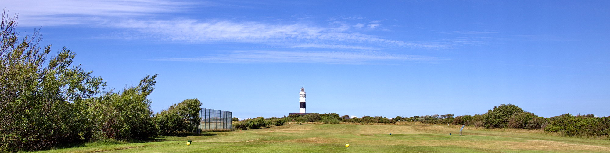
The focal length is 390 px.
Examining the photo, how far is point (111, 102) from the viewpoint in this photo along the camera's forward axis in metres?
28.7

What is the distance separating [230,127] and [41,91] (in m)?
39.5

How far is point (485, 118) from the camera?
213 feet

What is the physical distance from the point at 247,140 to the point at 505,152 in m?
20.6

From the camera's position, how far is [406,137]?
4188 centimetres

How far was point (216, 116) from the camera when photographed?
5569 cm

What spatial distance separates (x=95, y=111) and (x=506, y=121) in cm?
5777

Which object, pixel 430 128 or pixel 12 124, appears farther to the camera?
pixel 430 128

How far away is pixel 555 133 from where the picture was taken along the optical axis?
43.5 m

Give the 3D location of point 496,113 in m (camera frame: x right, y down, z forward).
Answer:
(30.78, 5.97, 62.78)

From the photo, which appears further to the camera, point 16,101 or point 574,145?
point 574,145

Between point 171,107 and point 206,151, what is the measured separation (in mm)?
28342

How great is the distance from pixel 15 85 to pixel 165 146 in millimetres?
8526

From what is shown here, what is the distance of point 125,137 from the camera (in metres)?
30.0

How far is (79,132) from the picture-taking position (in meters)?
23.8

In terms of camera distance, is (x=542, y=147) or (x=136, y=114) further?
(x=136, y=114)

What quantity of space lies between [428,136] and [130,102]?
30.3 meters

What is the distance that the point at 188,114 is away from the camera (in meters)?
46.2

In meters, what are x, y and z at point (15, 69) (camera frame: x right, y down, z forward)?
(-14.42, -0.36, 19.42)

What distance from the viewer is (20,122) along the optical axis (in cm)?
1966

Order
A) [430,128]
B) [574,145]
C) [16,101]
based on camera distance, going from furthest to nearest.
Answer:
[430,128] > [574,145] > [16,101]

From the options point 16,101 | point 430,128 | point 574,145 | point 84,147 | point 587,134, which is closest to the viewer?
point 16,101

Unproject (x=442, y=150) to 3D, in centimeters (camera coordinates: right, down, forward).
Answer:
(834, 446, 2370)
